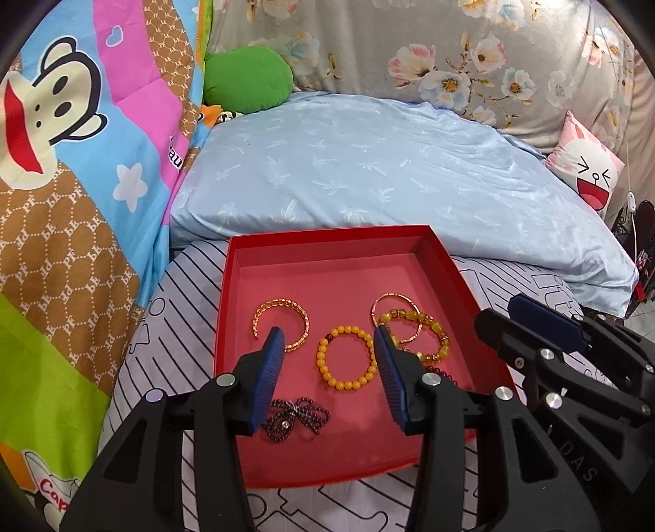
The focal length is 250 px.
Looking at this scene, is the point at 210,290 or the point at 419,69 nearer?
the point at 210,290

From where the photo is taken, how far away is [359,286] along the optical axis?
11.31 inches

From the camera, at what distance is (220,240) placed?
1.090 ft

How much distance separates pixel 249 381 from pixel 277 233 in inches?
8.31

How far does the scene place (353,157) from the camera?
1.460 ft

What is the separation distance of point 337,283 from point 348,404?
137 millimetres

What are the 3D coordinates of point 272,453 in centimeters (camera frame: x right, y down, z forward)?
(-4.5, 15.5, 16.3)

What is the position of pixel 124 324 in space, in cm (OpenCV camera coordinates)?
(-23.1, 6.7, 21.3)

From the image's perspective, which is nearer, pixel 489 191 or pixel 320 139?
pixel 489 191

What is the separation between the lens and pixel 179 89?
1.031 feet

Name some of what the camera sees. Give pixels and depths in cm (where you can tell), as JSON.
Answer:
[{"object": "red tray", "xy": [327, 241], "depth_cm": 29.0}, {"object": "yellow bead bracelet", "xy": [346, 382]}, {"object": "cartoon monkey quilt", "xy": [69, 163]}, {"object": "dark bead necklace", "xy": [290, 420]}, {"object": "pink pillow", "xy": [585, 171]}, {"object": "gold bangle", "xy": [262, 313]}]

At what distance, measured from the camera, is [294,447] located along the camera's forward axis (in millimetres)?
168

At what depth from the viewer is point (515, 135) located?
2.579 ft

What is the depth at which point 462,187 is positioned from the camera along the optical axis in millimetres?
411

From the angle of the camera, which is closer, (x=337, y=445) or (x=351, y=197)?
(x=337, y=445)

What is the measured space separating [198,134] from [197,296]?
1.409ft

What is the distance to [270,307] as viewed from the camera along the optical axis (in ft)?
0.85

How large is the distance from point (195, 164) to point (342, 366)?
1.424 feet
